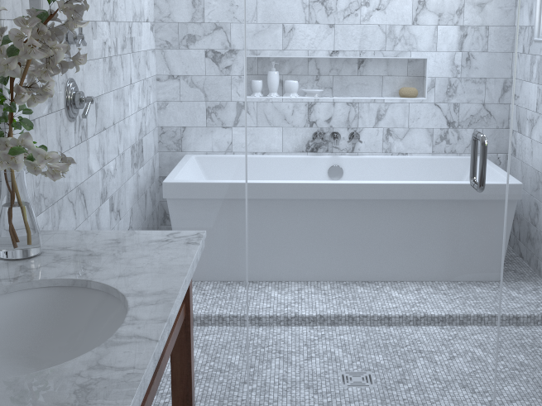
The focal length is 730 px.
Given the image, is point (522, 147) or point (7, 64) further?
point (522, 147)

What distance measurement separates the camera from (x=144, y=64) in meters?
6.30

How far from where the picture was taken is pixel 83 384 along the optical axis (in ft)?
4.30

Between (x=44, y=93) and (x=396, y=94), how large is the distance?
4.76 meters

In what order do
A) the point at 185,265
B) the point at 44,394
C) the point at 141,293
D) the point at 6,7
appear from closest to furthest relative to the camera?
the point at 44,394 → the point at 141,293 → the point at 185,265 → the point at 6,7

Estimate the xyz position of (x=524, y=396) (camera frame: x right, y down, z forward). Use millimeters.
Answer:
(1536, 1175, 4424)

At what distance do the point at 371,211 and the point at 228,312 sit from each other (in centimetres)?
125

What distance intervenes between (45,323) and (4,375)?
0.56ft

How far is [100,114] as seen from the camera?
5.46 metres

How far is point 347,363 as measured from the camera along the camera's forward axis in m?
4.52

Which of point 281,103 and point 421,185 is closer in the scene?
point 421,185

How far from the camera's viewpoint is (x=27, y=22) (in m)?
1.75

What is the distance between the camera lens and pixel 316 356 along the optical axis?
181 inches

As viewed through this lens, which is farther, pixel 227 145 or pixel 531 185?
pixel 227 145

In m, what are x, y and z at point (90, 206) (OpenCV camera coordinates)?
(-1.24, 0.02, 5.16)

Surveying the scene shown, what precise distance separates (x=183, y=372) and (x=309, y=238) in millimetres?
3205

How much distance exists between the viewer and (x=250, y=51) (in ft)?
21.1

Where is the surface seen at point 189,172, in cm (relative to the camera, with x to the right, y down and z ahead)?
(-67, -25, 603)

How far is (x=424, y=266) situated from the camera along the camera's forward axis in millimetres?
5325

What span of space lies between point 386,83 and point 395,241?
1.68 metres

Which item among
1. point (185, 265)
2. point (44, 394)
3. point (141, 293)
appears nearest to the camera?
point (44, 394)

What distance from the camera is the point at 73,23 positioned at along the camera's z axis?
1.77 meters

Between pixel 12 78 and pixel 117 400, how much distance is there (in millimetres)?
975
